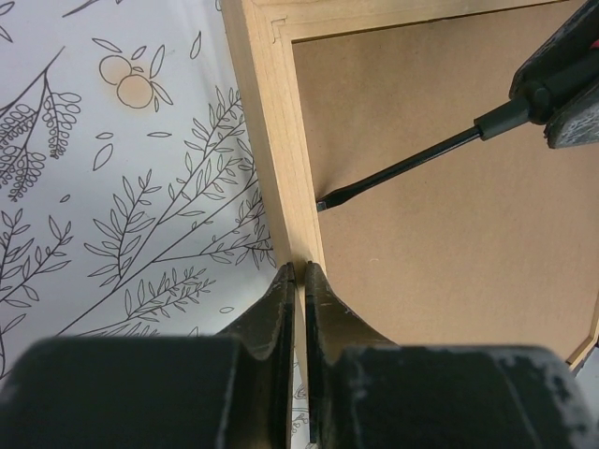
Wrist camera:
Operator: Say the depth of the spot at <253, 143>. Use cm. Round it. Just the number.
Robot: 13
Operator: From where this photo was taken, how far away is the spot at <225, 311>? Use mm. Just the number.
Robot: 150
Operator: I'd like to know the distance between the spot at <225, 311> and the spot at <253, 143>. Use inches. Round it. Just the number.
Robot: 3
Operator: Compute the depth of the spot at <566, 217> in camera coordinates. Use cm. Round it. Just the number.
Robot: 32
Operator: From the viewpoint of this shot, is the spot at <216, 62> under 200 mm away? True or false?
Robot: true
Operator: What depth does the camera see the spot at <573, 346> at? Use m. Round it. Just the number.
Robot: 0.44
